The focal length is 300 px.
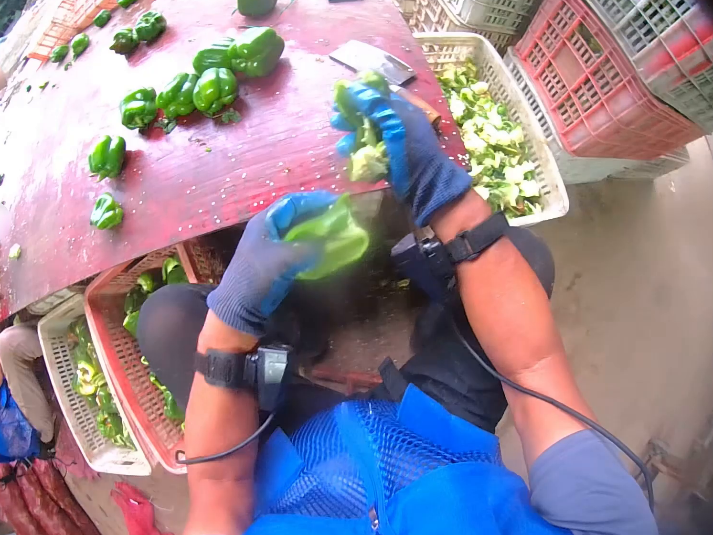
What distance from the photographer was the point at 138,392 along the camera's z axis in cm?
53.5

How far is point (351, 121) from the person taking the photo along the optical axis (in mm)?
284

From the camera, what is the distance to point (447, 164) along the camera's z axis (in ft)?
0.834

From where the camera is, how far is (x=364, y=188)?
423mm

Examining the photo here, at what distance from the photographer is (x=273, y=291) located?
257 millimetres

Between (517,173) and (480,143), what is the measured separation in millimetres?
108

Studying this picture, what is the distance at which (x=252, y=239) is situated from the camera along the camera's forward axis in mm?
261

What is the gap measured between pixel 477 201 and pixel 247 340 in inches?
10.27

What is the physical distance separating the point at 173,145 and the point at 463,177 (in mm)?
503

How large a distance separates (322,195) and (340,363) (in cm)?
57.5

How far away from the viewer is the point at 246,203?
433 mm

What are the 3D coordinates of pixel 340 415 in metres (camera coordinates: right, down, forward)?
(-0.016, 0.163, 0.294)

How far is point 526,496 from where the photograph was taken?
0.533ft

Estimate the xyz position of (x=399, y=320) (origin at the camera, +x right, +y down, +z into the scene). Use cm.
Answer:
(11.5, 14.1, 76.7)

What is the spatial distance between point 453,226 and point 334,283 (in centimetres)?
53.1

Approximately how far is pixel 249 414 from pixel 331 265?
182mm

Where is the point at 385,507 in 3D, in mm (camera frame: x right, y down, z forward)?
(26, 187, 173)

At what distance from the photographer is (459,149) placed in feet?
1.441
